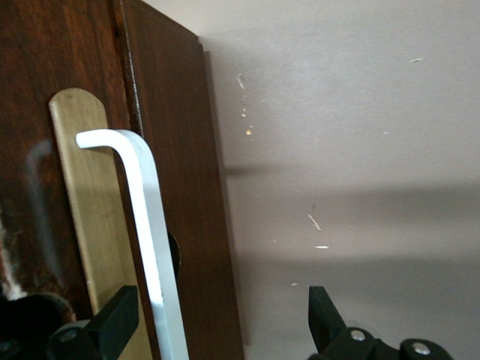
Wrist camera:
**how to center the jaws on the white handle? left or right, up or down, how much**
3.5 centimeters left and 7.9 centimeters up in the gripper frame.

